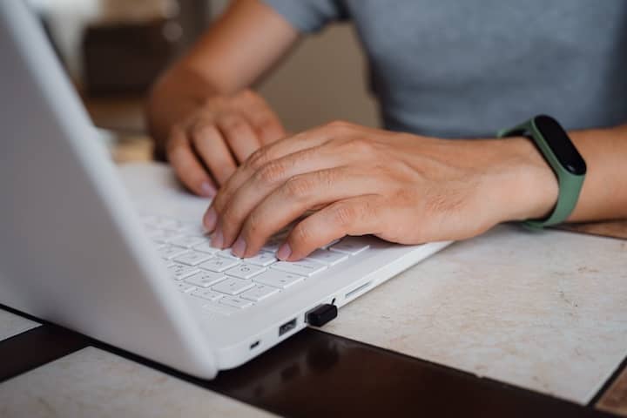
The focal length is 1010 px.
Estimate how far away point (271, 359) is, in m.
0.456
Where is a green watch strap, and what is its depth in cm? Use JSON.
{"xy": [557, 163], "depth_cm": 59.3}
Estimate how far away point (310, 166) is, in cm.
54.9
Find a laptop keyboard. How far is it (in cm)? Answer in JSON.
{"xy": [232, 271], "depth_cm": 51.4}
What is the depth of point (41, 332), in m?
0.483
